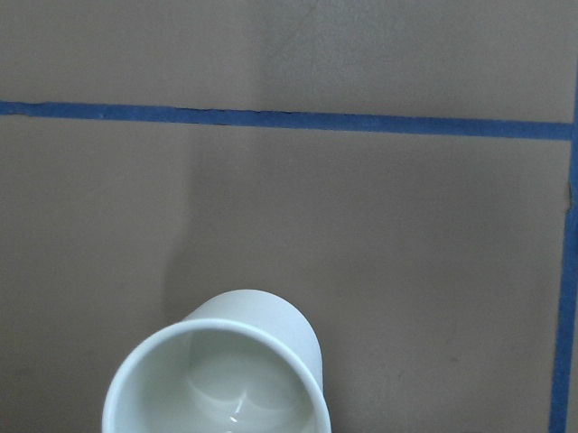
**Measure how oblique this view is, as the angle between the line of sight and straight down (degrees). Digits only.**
5

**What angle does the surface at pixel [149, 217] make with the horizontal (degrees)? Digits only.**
0

